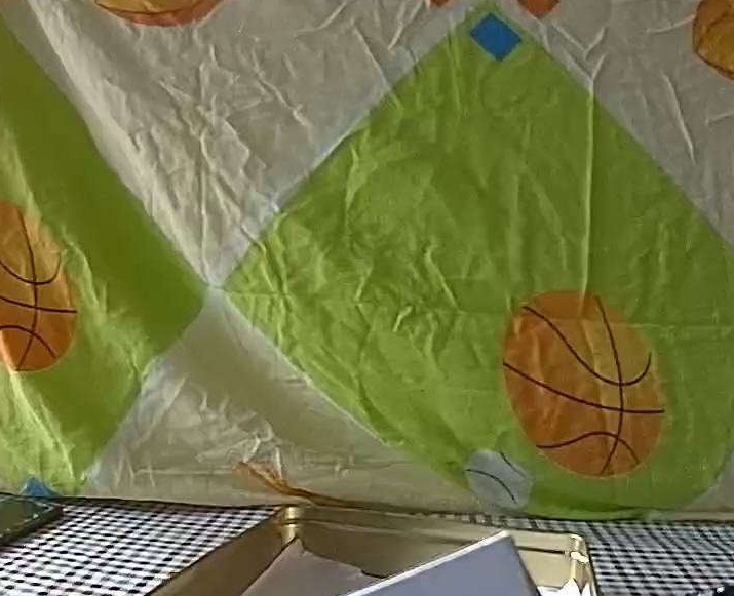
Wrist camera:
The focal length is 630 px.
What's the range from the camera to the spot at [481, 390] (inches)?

roughly 20.1 inches

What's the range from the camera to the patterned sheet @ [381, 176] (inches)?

roughly 20.4 inches

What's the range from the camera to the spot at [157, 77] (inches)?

roughly 20.6 inches

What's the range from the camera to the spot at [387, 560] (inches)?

roughly 14.9 inches

